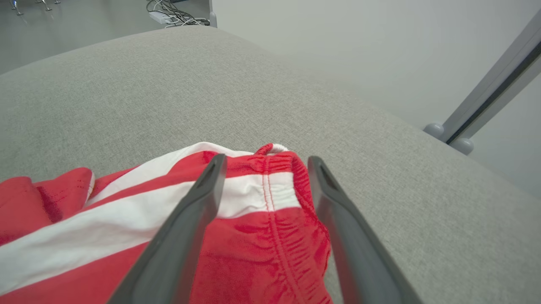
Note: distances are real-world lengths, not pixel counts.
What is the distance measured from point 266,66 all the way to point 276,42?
1.475ft

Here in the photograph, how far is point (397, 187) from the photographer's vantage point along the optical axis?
201mm

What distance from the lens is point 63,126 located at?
219 mm

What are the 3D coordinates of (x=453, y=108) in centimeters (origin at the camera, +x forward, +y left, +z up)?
(46.4, -42.4, 9.4)

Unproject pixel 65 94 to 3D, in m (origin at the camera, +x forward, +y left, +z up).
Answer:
(0.256, 0.265, 0.071)

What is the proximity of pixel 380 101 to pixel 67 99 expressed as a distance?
2.148 feet

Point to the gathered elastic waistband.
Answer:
(291, 236)

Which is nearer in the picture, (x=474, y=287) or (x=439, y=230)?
(x=474, y=287)

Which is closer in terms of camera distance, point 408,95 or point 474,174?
point 474,174

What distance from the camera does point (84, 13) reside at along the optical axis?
5.552 ft

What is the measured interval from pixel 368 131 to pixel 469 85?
0.360m

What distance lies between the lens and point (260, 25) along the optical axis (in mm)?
762

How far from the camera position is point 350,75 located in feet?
1.972

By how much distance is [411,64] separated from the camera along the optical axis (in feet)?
1.576

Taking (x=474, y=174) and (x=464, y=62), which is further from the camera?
(x=464, y=62)

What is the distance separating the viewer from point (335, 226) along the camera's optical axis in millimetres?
72

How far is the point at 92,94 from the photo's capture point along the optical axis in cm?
25.9

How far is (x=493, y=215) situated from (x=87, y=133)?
426mm
